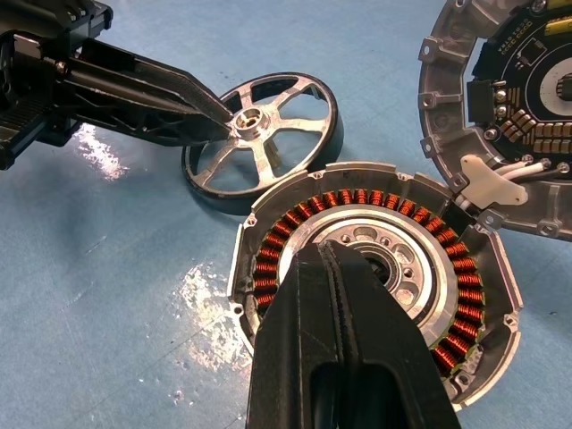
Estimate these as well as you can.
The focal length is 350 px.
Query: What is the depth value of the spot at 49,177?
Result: 8.0 inches.
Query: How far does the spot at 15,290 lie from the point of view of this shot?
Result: 6.3 inches.
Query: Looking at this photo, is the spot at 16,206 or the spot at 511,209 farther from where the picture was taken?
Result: The spot at 16,206.
